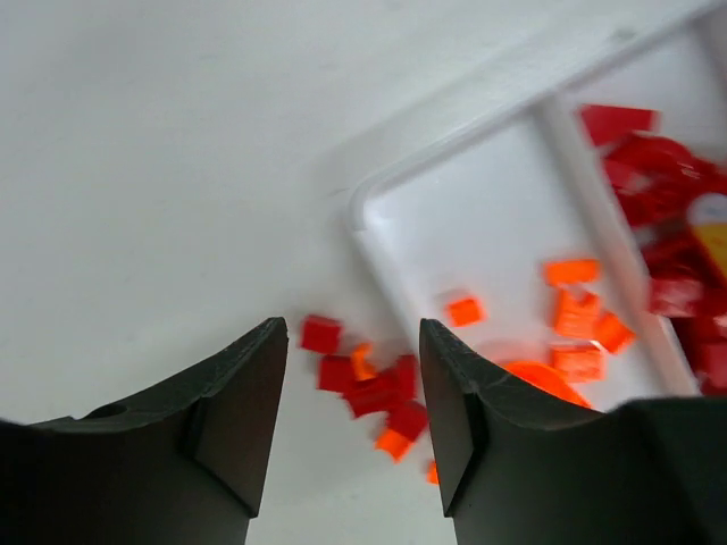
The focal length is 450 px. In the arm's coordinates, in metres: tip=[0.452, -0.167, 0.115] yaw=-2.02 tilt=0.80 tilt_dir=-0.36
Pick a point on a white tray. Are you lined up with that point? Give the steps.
White tray: pixel (508, 195)
Going straight down, the gripper lands at: (372, 291)
Gap right in the image ≈ 0.070 m
Gap up in the image ≈ 0.050 m
Image right, in the arm's axes = (cos(yaw), sin(yaw)) = (cos(-2.02), sin(-2.02)) = (-0.434, -0.901)
Image up, in the arm's axes = (-sin(yaw), cos(yaw)) = (0.901, -0.434)
Move = gap right × image right + gap up × image up = 0.070 × (-0.434, -0.901) + 0.050 × (0.901, -0.434) = (0.015, -0.085) m
New position = tip + move = (0.452, -0.167) + (0.015, -0.085) = (0.467, -0.252) m
Distance to move = √(0.015² + (-0.085)²) = 0.086 m
Lined up (within 0.02 m)? 0.086 ≥ 0.02, so no
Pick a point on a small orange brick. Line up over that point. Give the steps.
Small orange brick: pixel (466, 311)
Going straight down, the gripper lands at: (372, 291)
Gap right in the image ≈ 0.049 m
Gap up in the image ≈ -0.009 m
Image right, in the arm's axes = (cos(yaw), sin(yaw)) = (cos(-2.02), sin(-2.02)) = (-0.434, -0.901)
Image up, in the arm's axes = (-sin(yaw), cos(yaw)) = (0.901, -0.434)
Move = gap right × image right + gap up × image up = 0.049 × (-0.434, -0.901) + (-0.009) × (0.901, -0.434) = (-0.029, -0.040) m
New position = tip + move = (0.452, -0.167) + (-0.029, -0.040) = (0.423, -0.207) m
Distance to move = √((-0.029)² + (-0.040)²) = 0.049 m
Lined up before moving (within 0.02 m)? 0.049 ≥ 0.02, so no
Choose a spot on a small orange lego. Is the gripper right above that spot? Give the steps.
Small orange lego: pixel (615, 335)
Going straight down, the gripper lands at: (372, 291)
Gap right in the image ≈ 0.126 m
Gap up in the image ≈ -0.021 m
Image right, in the arm's axes = (cos(yaw), sin(yaw)) = (cos(-2.02), sin(-2.02)) = (-0.434, -0.901)
Image up, in the arm's axes = (-sin(yaw), cos(yaw)) = (0.901, -0.434)
Move = gap right × image right + gap up × image up = 0.126 × (-0.434, -0.901) + (-0.021) × (0.901, -0.434) = (-0.074, -0.104) m
New position = tip + move = (0.452, -0.167) + (-0.074, -0.104) = (0.378, -0.271) m
Distance to move = √((-0.074)² + (-0.104)²) = 0.128 m
Lined up (within 0.02 m)? 0.128 ≥ 0.02, so no
